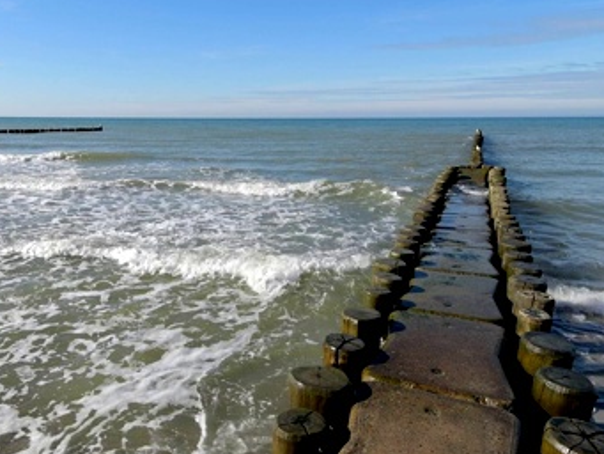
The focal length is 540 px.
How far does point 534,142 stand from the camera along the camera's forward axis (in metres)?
50.9

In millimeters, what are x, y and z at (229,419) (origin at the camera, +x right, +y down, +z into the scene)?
(-638, 1676, 4610)

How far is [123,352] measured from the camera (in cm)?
569

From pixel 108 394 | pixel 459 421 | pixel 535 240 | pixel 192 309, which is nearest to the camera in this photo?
pixel 459 421

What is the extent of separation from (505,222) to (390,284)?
4.71 m

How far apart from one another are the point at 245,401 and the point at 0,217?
10311mm

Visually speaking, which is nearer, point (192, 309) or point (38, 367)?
point (38, 367)

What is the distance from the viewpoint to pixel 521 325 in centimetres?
535

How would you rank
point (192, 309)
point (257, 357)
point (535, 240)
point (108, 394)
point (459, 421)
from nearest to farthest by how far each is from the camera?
point (459, 421), point (108, 394), point (257, 357), point (192, 309), point (535, 240)

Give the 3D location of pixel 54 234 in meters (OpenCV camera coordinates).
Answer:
(-5.16, 0.15, 10.56)

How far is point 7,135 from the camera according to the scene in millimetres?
58994

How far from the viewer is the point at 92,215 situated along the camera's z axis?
1308 cm

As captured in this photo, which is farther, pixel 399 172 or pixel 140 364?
pixel 399 172

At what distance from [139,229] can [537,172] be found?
68.1 feet

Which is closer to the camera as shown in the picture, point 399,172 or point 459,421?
point 459,421

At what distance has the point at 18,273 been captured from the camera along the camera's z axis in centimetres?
796

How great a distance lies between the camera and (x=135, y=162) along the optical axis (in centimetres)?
2936

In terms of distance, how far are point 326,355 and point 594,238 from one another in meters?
10.4

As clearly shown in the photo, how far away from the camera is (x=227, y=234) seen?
36.9 ft

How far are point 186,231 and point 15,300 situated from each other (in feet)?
16.0

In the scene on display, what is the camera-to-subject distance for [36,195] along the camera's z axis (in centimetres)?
1611

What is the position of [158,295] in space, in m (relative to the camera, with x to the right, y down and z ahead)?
(-2.07, 0.98, 7.52)

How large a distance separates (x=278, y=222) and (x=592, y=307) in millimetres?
6672
